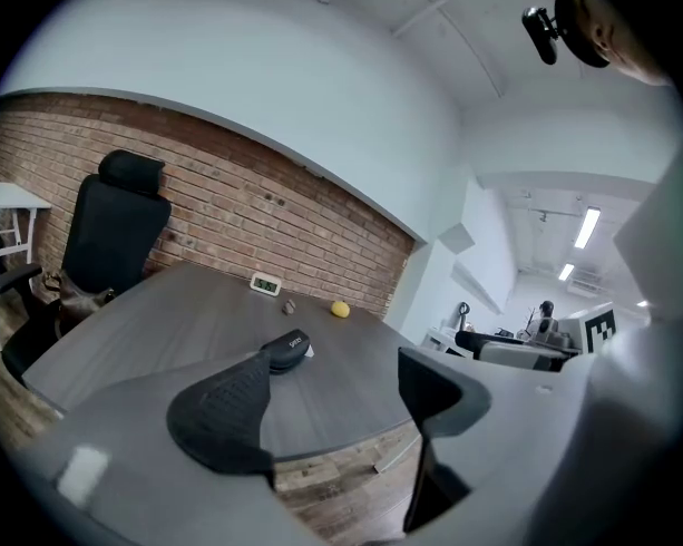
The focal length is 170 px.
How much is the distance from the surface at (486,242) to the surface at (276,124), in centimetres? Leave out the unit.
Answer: 267.8
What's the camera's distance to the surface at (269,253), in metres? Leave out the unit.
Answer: 0.837
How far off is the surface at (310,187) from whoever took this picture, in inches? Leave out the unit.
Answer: 33.7
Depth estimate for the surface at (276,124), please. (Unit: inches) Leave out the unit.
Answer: 22.6
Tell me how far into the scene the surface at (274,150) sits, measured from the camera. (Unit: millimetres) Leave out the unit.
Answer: 714
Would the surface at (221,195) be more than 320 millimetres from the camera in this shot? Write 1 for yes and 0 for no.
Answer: 1
